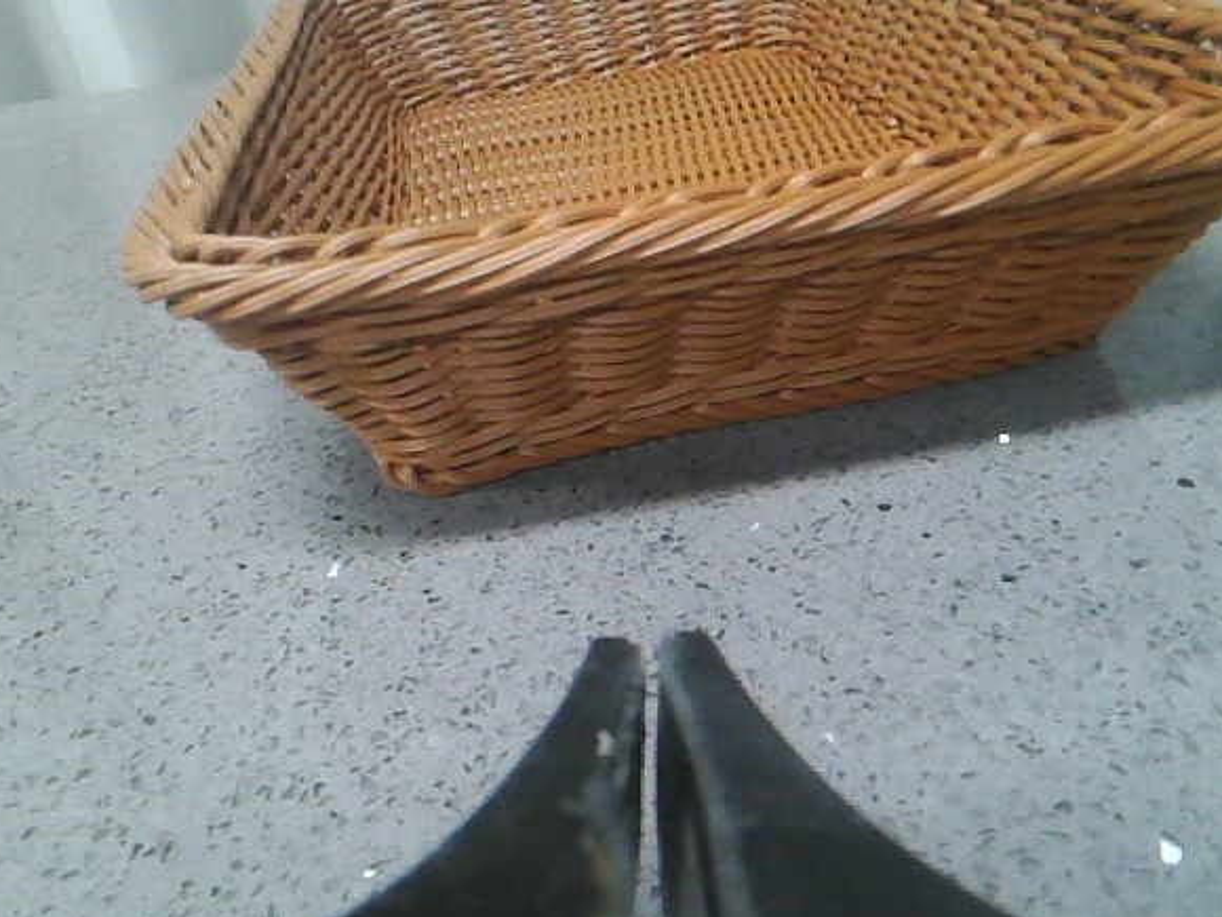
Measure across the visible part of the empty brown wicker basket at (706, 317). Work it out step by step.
Physical size ≈ 20.7 cm
Edge pixels: (125, 247), (1185, 247)
Size in the image = 1185 - 125 = 1060 px
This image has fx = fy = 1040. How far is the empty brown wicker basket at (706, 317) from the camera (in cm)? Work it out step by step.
Depth = focal length · physical size / size in the image = 1040 · 20.7 / 1060 = 20.3 cm
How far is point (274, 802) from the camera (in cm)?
16.9
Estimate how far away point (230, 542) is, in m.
0.226
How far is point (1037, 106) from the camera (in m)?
0.286
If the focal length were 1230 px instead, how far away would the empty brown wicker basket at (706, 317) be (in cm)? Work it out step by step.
Depth = focal length · physical size / size in the image = 1230 · 20.7 / 1060 = 24.0 cm
